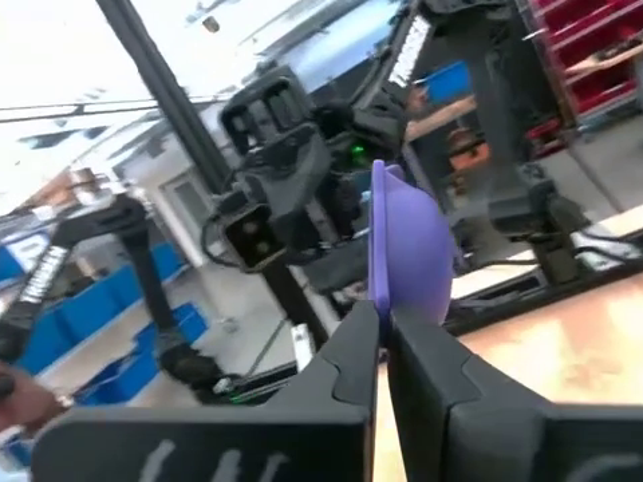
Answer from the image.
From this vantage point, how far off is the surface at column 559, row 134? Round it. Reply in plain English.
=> The photo places the surface at column 559, row 134 at a depth of 3.6 m.
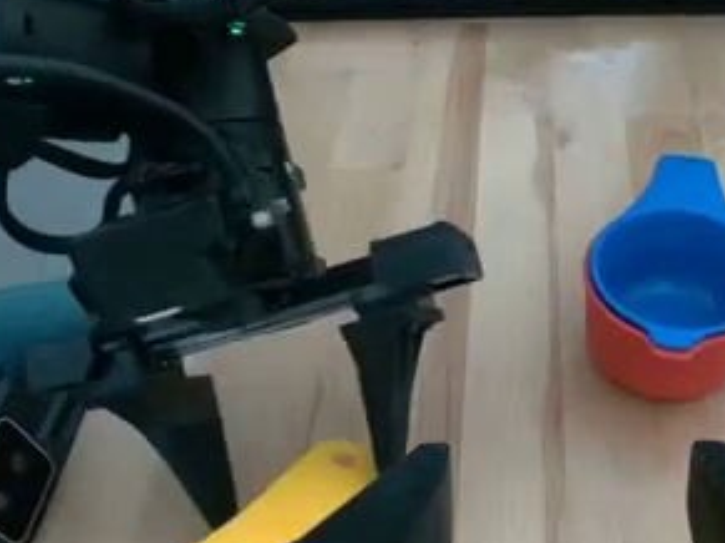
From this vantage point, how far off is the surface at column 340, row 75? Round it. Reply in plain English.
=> The photo places the surface at column 340, row 75 at a depth of 0.6 m.
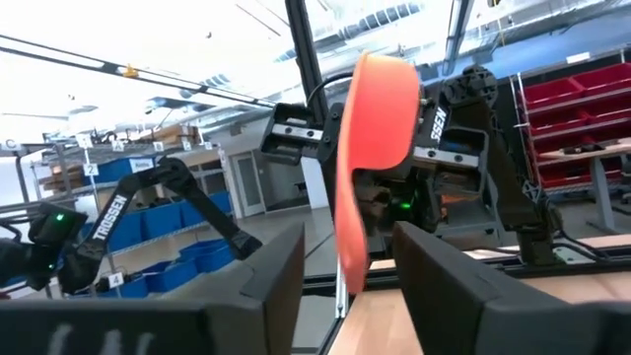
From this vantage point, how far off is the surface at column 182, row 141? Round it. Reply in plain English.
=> The photo places the surface at column 182, row 141 at a depth of 3.5 m.
